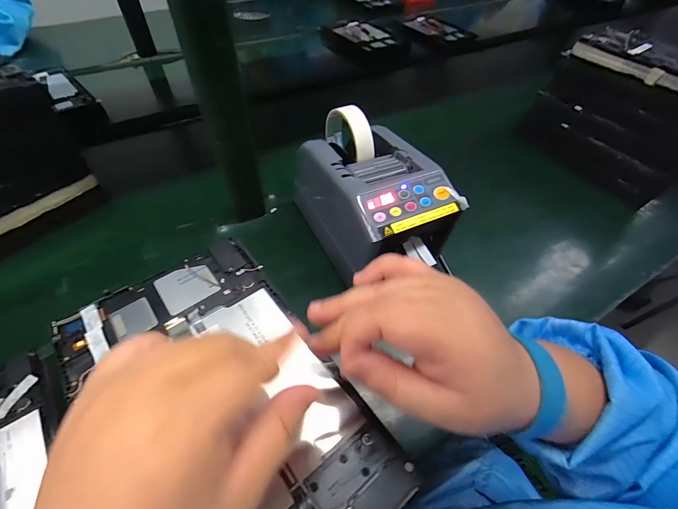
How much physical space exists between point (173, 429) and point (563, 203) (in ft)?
2.44

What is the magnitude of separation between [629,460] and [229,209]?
444 mm

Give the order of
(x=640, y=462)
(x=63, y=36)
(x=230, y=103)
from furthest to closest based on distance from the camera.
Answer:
1. (x=63, y=36)
2. (x=230, y=103)
3. (x=640, y=462)

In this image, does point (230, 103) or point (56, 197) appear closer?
point (230, 103)

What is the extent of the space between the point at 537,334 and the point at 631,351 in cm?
5.6

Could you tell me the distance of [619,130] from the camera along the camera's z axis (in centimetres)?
53.9

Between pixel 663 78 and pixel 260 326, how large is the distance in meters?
0.68

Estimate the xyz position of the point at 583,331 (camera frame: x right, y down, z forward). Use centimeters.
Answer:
(17.1, 5.4, 22.9)

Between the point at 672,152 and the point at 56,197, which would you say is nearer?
the point at 56,197

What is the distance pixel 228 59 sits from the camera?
0.32m

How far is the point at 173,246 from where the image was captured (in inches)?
17.25

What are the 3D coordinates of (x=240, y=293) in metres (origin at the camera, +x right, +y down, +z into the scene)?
(-0.080, 0.032, 0.266)

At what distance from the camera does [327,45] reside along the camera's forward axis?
40.08 inches

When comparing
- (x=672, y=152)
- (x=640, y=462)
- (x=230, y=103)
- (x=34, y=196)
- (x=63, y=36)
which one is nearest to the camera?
(x=640, y=462)

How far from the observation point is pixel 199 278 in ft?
0.90

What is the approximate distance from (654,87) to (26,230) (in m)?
0.94

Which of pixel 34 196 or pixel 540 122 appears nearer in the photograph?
pixel 34 196

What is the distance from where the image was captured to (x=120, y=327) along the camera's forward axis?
0.24m

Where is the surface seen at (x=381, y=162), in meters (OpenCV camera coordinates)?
(0.046, -0.100, 0.355)

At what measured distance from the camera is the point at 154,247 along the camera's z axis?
440 mm

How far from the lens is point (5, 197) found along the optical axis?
1.345 ft

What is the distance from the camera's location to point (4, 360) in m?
0.31

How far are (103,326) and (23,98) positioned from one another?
0.34 meters
